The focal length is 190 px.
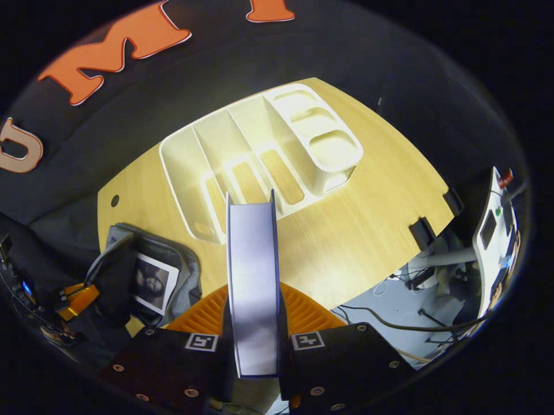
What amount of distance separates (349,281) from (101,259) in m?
0.549

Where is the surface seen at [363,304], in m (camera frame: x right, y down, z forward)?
(0.533, 0.628, 0.859)

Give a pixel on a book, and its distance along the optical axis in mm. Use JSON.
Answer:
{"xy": [151, 282], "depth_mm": 355}

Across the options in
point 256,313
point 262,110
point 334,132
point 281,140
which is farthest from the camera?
point 281,140

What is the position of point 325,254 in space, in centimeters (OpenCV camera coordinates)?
(10.3, 11.0, 36.9)

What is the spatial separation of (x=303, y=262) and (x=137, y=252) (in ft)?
1.416

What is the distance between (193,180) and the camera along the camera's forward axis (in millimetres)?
435

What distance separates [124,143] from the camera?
0.446m

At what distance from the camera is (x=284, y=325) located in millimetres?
84

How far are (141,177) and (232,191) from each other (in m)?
0.391

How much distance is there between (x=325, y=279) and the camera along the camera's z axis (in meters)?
0.350

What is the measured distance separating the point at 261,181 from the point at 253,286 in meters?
0.359

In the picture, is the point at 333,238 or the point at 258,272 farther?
the point at 333,238

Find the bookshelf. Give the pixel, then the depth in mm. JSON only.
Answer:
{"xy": [259, 150], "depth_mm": 473}

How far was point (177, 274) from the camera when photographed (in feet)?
1.176

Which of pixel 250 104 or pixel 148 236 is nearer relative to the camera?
pixel 250 104

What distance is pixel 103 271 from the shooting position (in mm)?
250

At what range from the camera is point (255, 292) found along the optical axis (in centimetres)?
10.9

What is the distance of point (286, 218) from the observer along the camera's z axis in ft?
1.335
